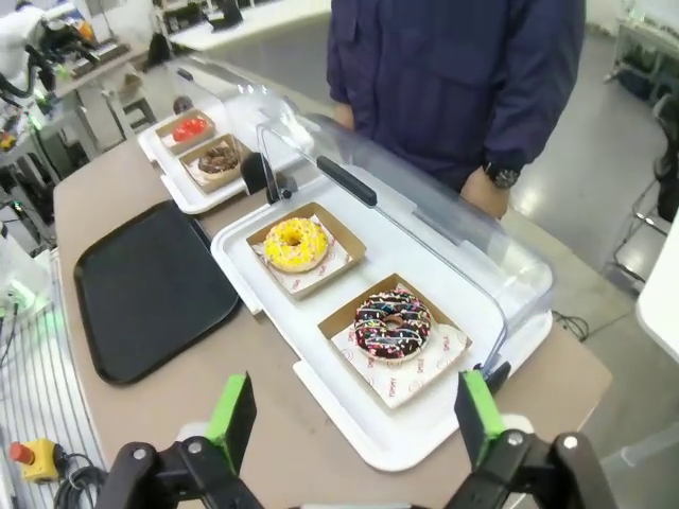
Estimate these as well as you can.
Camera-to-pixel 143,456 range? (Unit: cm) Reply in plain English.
From where the picture was taken, pixel 143,456 is about 8.2 cm away.
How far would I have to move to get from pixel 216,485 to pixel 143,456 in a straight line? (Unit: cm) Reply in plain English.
Straight-line distance, pixel 216,485 to pixel 143,456: 2.3 cm.
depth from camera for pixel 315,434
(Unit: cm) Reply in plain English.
Measured from the camera, pixel 315,434 is 40.8 cm away.
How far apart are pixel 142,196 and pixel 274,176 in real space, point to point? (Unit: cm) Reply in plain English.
The segment joining pixel 142,196 and pixel 274,176 has a length of 35.6 cm.
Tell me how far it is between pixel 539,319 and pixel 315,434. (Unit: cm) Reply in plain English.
Measured in 3D, the distance from pixel 539,319 to pixel 315,434 is 31.7 cm.
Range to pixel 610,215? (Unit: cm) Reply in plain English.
Pixel 610,215 lies at roughly 168.8 cm from the camera.
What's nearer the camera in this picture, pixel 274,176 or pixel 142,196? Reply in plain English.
Weighing pixel 274,176 against pixel 142,196 for camera distance, the nearer is pixel 274,176.
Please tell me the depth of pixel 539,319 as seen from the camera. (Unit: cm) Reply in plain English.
Pixel 539,319 is at a depth of 45.2 cm.
